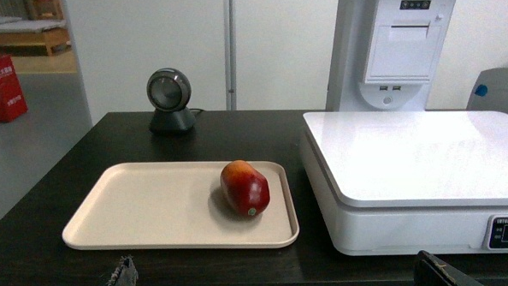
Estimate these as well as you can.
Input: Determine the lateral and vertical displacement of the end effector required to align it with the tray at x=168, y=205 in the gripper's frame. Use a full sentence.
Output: The gripper should go 115 mm to the left and 208 mm down.
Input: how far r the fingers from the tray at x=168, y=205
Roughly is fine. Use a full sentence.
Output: The tray at x=168, y=205 is located 425 mm from the end effector's fingertips.
